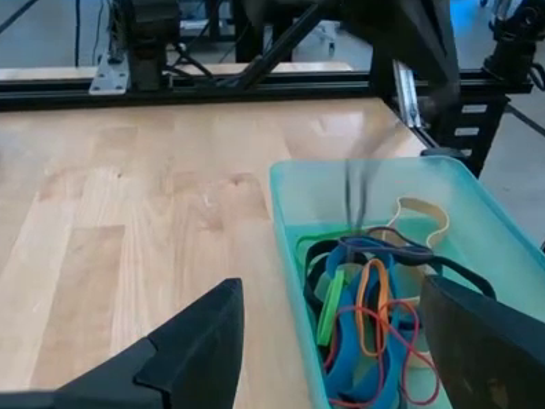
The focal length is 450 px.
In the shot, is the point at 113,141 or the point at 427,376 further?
the point at 113,141

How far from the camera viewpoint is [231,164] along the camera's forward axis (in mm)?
519

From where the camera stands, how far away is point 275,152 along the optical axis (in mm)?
546

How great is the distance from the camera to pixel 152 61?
63.7cm

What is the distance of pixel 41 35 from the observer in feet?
11.166

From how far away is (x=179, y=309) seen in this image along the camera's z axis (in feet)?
1.122

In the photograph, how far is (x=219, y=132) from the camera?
0.583 metres

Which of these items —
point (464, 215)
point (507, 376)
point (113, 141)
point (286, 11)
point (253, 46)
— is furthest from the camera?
point (253, 46)

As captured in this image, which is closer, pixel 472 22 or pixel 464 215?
pixel 464 215

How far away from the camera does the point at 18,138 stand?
554 mm

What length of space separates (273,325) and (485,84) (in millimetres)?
586

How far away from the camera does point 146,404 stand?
5.3 cm

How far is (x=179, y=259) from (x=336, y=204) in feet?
0.499

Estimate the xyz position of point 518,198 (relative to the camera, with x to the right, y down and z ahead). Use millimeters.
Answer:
(1041, -24, 1844)

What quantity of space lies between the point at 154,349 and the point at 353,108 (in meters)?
0.631

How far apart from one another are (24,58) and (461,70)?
3.083 metres

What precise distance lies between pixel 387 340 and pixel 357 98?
48.5 centimetres

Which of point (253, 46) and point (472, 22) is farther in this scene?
point (472, 22)

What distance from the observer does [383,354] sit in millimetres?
278

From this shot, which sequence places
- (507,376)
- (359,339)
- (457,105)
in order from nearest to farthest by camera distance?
(507,376), (359,339), (457,105)

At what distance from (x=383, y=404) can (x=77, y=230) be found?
1.000 feet

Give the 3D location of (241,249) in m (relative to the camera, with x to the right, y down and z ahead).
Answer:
(-0.027, 0.041, 0.399)

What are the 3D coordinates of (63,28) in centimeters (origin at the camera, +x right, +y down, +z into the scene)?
(-164.4, -139.1, 358.4)
